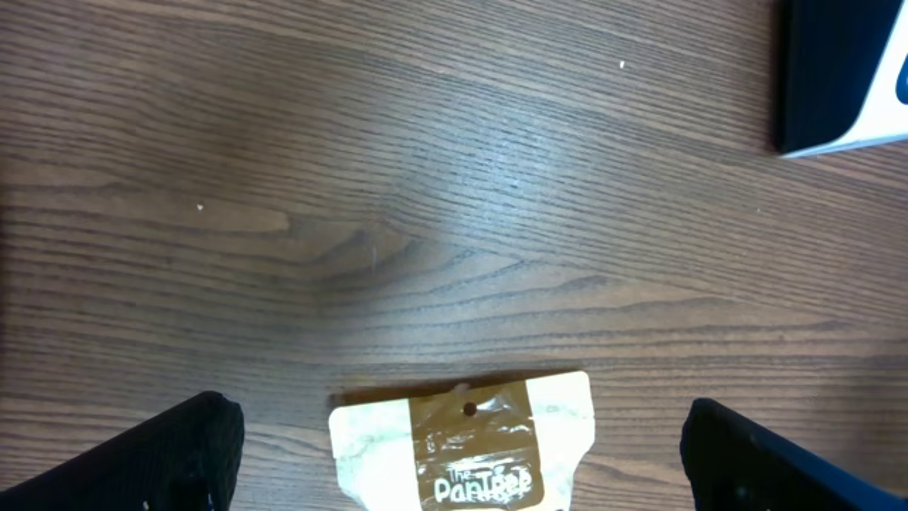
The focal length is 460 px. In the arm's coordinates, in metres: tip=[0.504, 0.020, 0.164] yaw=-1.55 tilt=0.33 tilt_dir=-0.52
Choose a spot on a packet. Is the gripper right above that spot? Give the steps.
Packet: pixel (474, 449)
Where the gripper would land: (402, 265)
Gap right in the image: about 0.039 m
Gap up in the image: about -0.105 m
Image right, in the arm's axes = (cos(yaw), sin(yaw)) = (cos(-1.55), sin(-1.55)) = (0.021, -1.000)
Image up, in the arm's axes = (-sin(yaw), cos(yaw)) = (1.000, 0.021)
Move = gap right * image right + gap up * image up = 0.039 * (0.021, -1.000) + (-0.105) * (1.000, 0.021) = (-0.104, -0.041) m
New position = tip + move = (0.504, 0.020) + (-0.104, -0.041) = (0.400, -0.021) m
Distance to move = sqrt((-0.104)^2 + (-0.041)^2) = 0.112 m
Lined up (within 0.02 m)? 0.112 >= 0.02, so no
